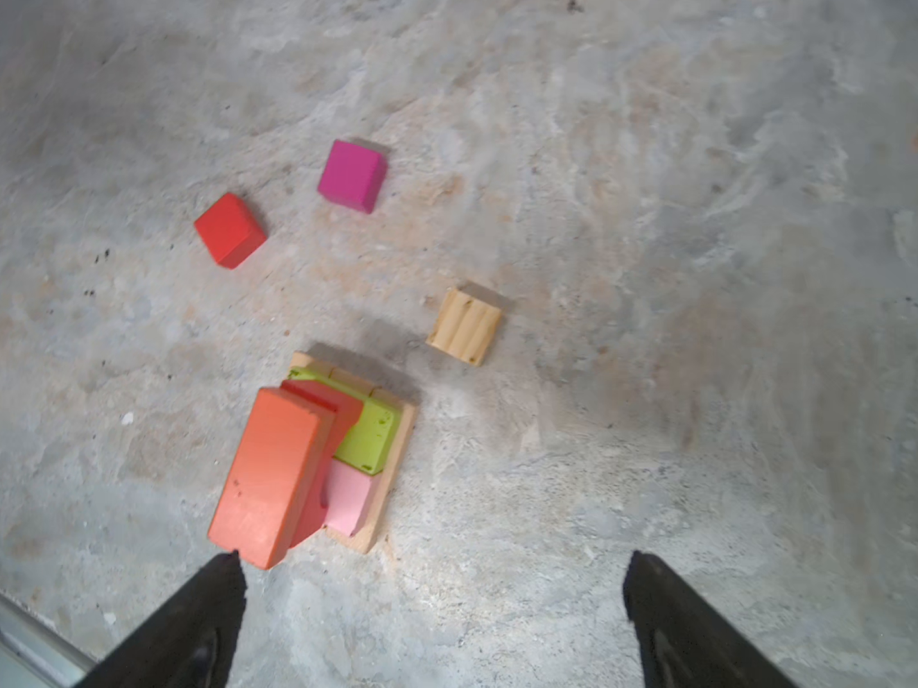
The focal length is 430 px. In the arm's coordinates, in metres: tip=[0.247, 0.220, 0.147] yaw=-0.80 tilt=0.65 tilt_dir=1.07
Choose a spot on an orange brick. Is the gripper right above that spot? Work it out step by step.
Orange brick: at (275, 471)
Spot straight below the gripper: (483, 477)
Gap right in the image ≈ -0.073 m
Gap up in the image ≈ 0.012 m
Image right, in the arm's axes = (cos(yaw), sin(yaw)) = (cos(-0.80), sin(-0.80)) = (0.697, -0.717)
Image up, in the arm's axes = (-sin(yaw), cos(yaw)) = (0.717, 0.697)
Move = gap right × image right + gap up × image up = -0.073 × (0.697, -0.717) + 0.012 × (0.717, 0.697) = (-0.042, 0.061) m
Goal = tip + move = (0.247, 0.220) + (-0.042, 0.061) = (0.205, 0.281) m
Length of the move = √((-0.042)² + 0.061²) = 0.074 m
Lined up (within 0.02 m)? 0.074 ≥ 0.02, so no
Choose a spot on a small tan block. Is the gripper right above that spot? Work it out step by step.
Small tan block: at (465, 326)
Spot straight below the gripper: (483, 477)
Gap right in the image ≈ -0.007 m
Gap up in the image ≈ 0.072 m
Image right, in the arm's axes = (cos(yaw), sin(yaw)) = (cos(-0.80), sin(-0.80)) = (0.697, -0.717)
Image up, in the arm's axes = (-sin(yaw), cos(yaw)) = (0.717, 0.697)
Move = gap right × image right + gap up × image up = -0.007 × (0.697, -0.717) + 0.072 × (0.717, 0.697) = (0.047, 0.055) m
Goal = tip + move = (0.247, 0.220) + (0.047, 0.055) = (0.294, 0.275) m
Length of the move = √(0.047² + 0.055²) = 0.072 m
Lined up (within 0.02 m)? 0.072 ≥ 0.02, so no
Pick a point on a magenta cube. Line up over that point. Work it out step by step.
Magenta cube: at (352, 175)
Spot straight below the gripper: (483, 477)
Gap right in the image ≈ -0.068 m
Gap up in the image ≈ 0.154 m
Image right, in the arm's axes = (cos(yaw), sin(yaw)) = (cos(-0.80), sin(-0.80)) = (0.697, -0.717)
Image up, in the arm's axes = (-sin(yaw), cos(yaw)) = (0.717, 0.697)
Move = gap right × image right + gap up × image up = -0.068 × (0.697, -0.717) + 0.154 × (0.717, 0.697) = (0.063, 0.156) m
Goal = tip + move = (0.247, 0.220) + (0.063, 0.156) = (0.310, 0.376) m
Length of the move = √(0.063² + 0.156²) = 0.168 m
Lined up to begin with (within 0.02 m)? 0.168 ≥ 0.02, so no
